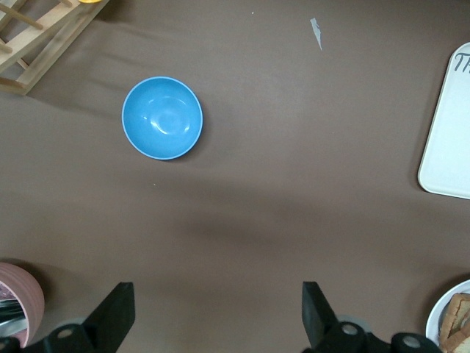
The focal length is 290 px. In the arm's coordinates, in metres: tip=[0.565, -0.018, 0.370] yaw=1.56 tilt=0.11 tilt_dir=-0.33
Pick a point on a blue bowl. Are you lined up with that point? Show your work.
Blue bowl: at (162, 112)
Where the gripper would land: (238, 174)
Error right in the picture ≈ -0.132 m
Error up in the picture ≈ 0.115 m
Picture right, in the arm's axes = (cos(yaw), sin(yaw)) = (cos(1.56), sin(1.56)) = (0.011, 1.000)
Picture up, in the arm's axes = (-sin(yaw), cos(yaw)) = (-1.000, 0.011)
Move = error right * picture right + error up * picture up = -0.132 * (0.011, 1.000) + 0.115 * (-1.000, 0.011) = (-0.116, -0.131) m
Goal = tip + move = (0.565, -0.018) + (-0.116, -0.131) = (0.449, -0.149) m
Distance to move = sqrt((-0.116)^2 + (-0.131)^2) = 0.175 m
Lined up (within 0.02 m)? 0.175 >= 0.02, so no
